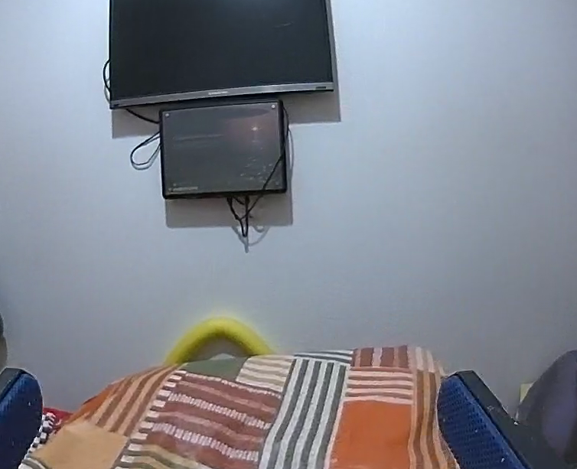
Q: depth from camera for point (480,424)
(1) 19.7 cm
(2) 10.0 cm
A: 2
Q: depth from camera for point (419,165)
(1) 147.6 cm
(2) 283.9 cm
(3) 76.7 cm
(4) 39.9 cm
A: 1
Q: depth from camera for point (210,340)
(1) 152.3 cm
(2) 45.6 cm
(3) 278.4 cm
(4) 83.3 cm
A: 1
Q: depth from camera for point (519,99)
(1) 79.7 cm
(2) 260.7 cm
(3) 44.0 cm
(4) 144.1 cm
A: 4
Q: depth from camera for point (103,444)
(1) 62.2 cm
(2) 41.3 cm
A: 1
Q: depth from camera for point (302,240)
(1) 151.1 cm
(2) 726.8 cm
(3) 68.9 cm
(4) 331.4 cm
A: 1
